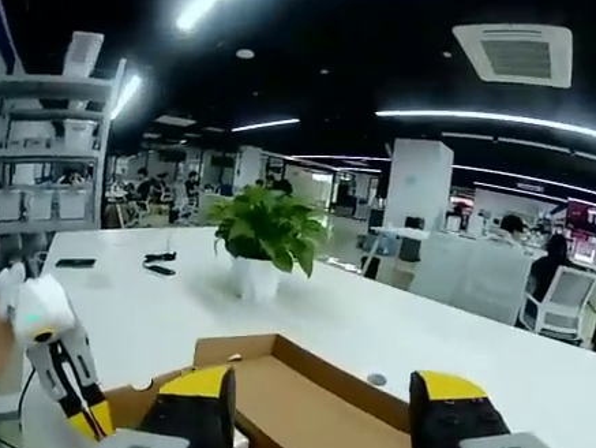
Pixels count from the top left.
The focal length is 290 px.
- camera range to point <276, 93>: 13.4 feet
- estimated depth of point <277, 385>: 1.1 feet
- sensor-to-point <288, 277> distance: 3.5 feet
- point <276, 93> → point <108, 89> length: 9.1 feet
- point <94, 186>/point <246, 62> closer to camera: point <94, 186>
